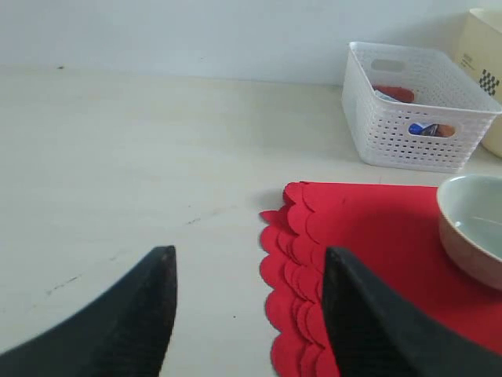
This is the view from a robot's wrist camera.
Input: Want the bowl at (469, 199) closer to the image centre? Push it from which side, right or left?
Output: right
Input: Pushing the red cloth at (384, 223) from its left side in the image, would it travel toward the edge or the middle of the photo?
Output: the edge
